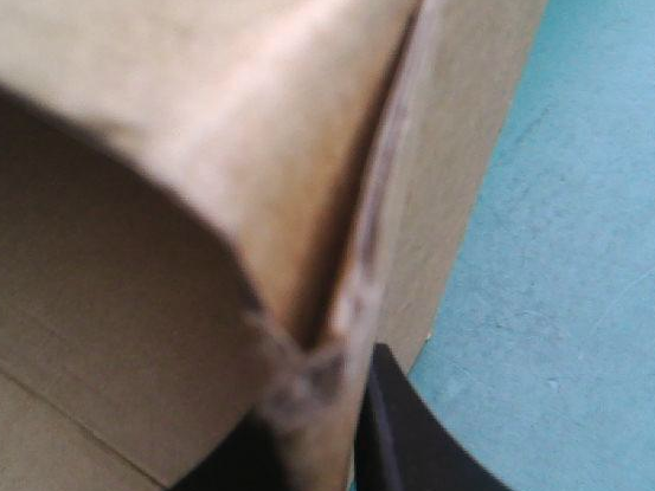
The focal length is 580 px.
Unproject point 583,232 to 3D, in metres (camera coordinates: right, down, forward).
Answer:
(0.107, -0.005, 0.245)

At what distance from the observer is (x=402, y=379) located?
0.340 feet

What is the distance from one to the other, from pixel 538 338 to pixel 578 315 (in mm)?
19

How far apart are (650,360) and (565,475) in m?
0.055

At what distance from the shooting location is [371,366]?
0.106 meters

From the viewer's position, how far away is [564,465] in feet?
0.681

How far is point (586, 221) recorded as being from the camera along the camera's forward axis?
0.811ft

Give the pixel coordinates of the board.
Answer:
(191, 118)

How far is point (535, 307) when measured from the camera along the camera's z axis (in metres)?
0.233

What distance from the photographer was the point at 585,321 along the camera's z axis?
229 mm

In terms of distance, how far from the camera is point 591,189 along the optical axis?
25.3 cm

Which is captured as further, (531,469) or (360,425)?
(531,469)

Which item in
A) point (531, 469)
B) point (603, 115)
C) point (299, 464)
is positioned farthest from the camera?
point (603, 115)

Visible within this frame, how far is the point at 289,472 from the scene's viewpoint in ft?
0.246

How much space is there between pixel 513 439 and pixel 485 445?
0.010m

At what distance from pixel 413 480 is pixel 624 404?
0.174 metres

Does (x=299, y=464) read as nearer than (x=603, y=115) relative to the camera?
Yes

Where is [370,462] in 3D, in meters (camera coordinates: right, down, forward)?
(0.006, 0.032, 0.088)
